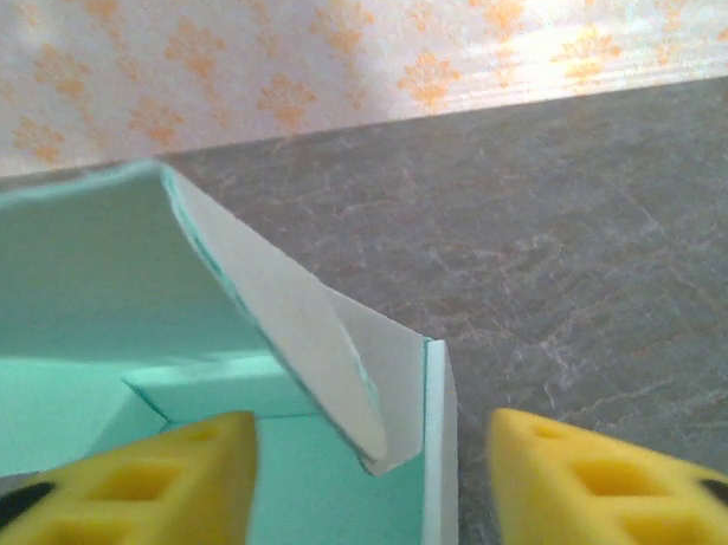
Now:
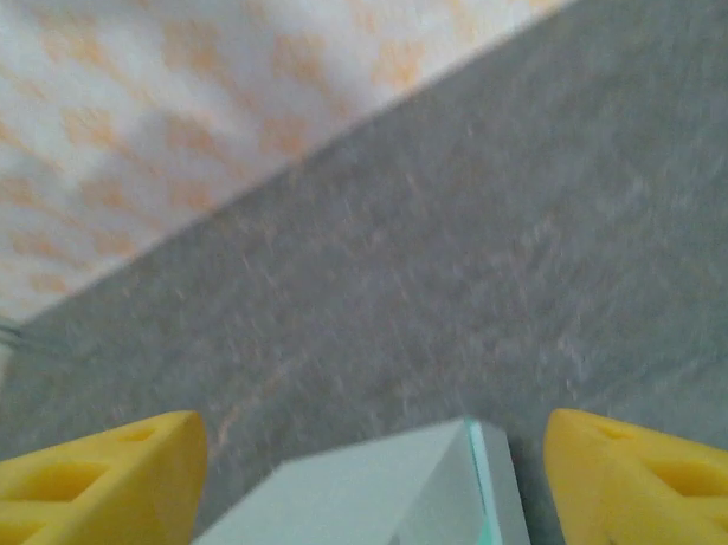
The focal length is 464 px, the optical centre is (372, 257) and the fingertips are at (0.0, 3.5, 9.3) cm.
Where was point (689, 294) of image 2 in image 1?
[706, 327]
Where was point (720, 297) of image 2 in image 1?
out of view
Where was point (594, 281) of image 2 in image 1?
[594, 294]
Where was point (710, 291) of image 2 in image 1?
out of view
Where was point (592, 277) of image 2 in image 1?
[592, 289]
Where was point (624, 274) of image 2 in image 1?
[630, 294]
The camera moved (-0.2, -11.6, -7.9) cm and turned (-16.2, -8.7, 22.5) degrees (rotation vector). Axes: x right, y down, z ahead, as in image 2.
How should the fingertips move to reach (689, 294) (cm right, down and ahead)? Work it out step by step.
Same point in image 1: (706, 327)
Lens distortion: small
Corrected for the turn = (706, 327) rotated by (16.2, 8.7, -22.5) degrees = (817, 25)
Parallax in y = 25 - 294 = -269 px
Pixels from centre = 25 - 257 = -232 px
Depth = (focal length * move down - pixels from centre * move ahead) / parallax = (464 * (-11.6) - (-232) * (-7.9)) / (-269) = (-5382.4 - 1832.8) / (-269) = -7215.2 / (-269) = 26.8 cm
Right of the camera ~ 18.5 cm
Down from the camera ~ 2.2 cm
Offset = (right, down, depth) - fingertips = (18.5, 2.2, 26.8) - (0.0, 3.5, 9.3) = (18.5, -1.3, 17.5) cm
If I closed now, would that point be between the fingertips? no
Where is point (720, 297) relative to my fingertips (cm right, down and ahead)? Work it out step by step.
Same point in image 1: out of view, so can't triangulate
Depth by eye ~ 25.8 cm
Right of the camera ~ 19.6 cm
Down from the camera ~ 2.2 cm
Offset = (right, down, depth) - fingertips = (19.6, 2.2, 25.8) - (0.0, 3.5, 9.3) = (19.6, -1.3, 16.5) cm
If I closed now, would that point be between the fingertips? no
